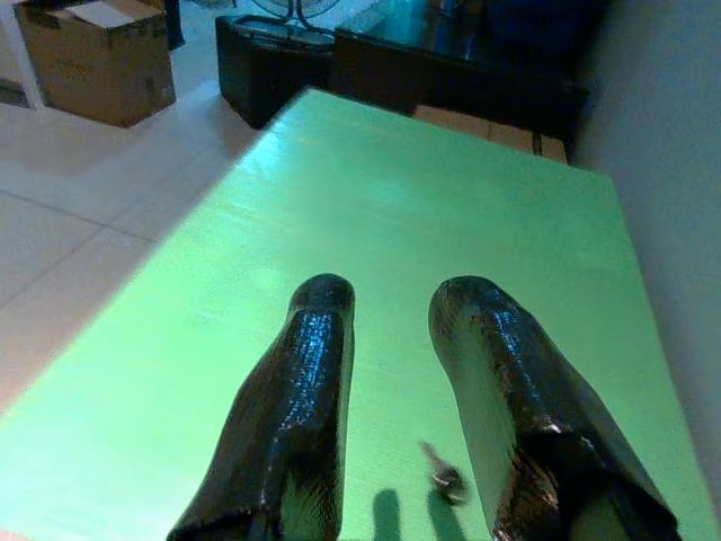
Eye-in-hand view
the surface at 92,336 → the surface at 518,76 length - 840 millimeters.
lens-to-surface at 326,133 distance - 566 millimeters.
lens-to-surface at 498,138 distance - 855 millimeters.
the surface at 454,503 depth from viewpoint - 277 millimeters.
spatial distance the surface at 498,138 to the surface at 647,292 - 485 millimeters.
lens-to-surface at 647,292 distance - 452 millimeters.
